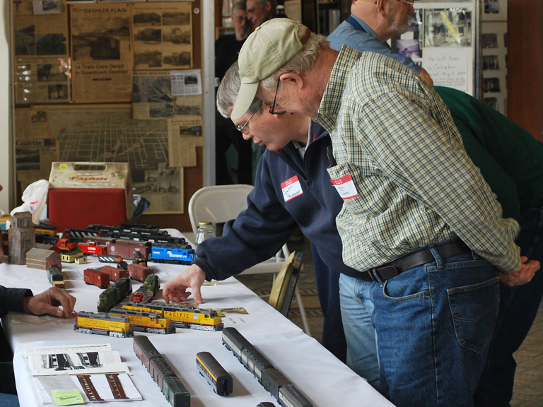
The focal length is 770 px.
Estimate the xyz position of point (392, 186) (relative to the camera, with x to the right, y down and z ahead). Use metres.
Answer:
(0.28, -0.04, 1.78)

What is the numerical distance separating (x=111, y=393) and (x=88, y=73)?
546 cm

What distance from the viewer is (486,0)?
6925 mm

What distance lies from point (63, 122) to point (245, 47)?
517cm

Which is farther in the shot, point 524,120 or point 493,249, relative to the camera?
point 524,120

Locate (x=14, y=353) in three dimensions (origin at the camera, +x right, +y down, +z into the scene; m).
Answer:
(-0.67, 0.39, 1.98)

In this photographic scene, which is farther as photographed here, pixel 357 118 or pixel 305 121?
pixel 305 121

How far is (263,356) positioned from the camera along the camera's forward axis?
5.82 feet

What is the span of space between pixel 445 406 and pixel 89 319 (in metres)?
0.96

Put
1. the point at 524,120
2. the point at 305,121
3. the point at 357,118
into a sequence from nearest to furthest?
1. the point at 357,118
2. the point at 305,121
3. the point at 524,120

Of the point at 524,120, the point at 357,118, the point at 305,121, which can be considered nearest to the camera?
the point at 357,118

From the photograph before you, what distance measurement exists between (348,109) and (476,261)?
1.57 feet

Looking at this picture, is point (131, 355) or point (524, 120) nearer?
point (131, 355)

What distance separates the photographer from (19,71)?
663 cm

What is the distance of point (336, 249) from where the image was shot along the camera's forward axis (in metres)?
2.30

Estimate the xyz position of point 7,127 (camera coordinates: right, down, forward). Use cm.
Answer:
(-170, -49, 486)

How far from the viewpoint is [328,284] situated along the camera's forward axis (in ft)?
10.2

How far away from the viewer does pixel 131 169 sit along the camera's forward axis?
22.3 ft

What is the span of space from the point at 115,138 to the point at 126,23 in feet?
3.34

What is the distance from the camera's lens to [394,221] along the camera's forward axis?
5.95 ft

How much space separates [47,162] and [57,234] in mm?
3513

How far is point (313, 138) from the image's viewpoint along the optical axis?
2.15 metres

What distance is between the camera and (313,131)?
7.04ft
